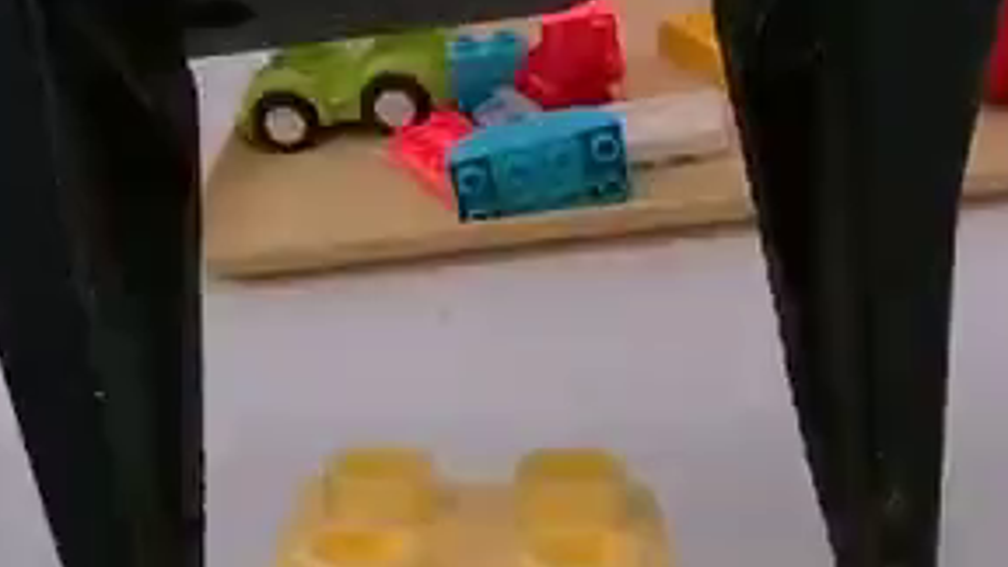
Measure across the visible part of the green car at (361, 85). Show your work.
Actual size ≈ 8.7 cm
Edges: (243, 110), (445, 68)
Size in pixels = sqrt((445 - 243)^2 + (110 - 68)^2) = 206 px
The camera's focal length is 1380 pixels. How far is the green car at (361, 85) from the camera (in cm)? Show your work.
Distance = focal length * actual size / size in pixels = 1380 * 8.7 / 206 = 58.3 cm
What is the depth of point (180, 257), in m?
0.14
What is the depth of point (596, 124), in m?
0.48
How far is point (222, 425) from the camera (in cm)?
43.4
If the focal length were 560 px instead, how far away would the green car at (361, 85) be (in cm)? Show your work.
Distance = focal length * actual size / size in pixels = 560 * 8.7 / 206 = 23.7 cm
